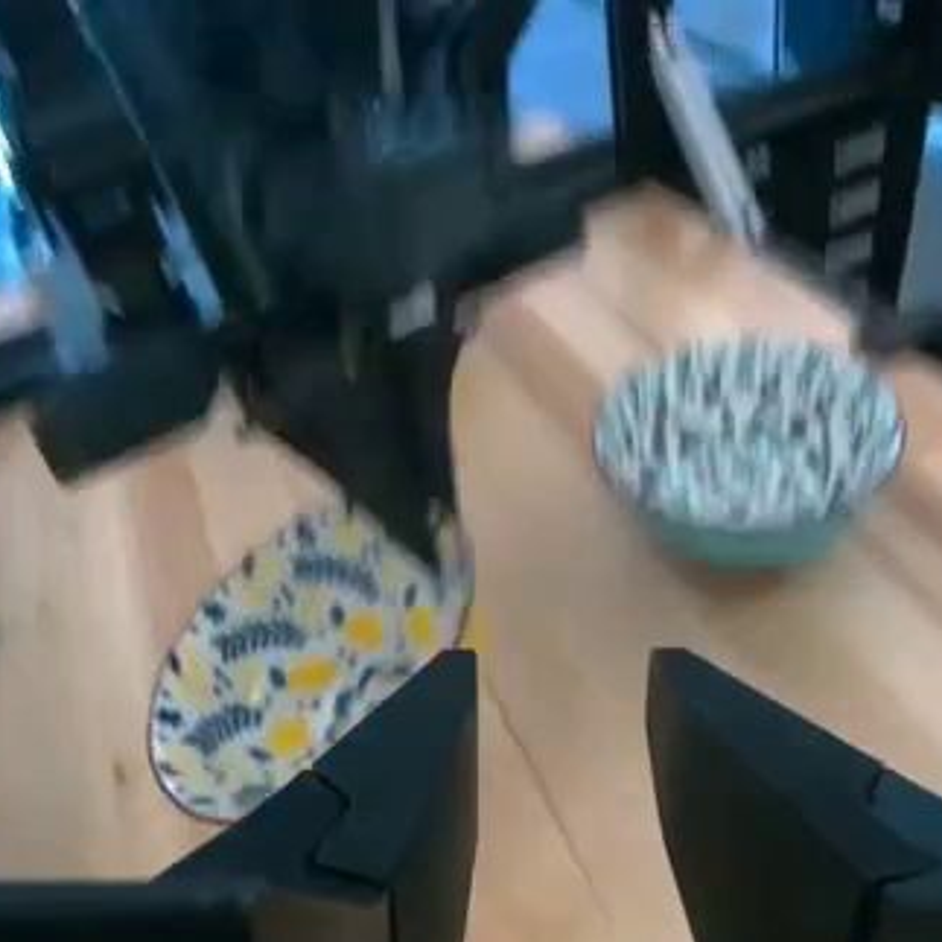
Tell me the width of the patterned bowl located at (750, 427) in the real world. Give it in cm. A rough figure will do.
About 12 centimeters.
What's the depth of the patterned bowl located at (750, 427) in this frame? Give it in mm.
About 428 millimeters.
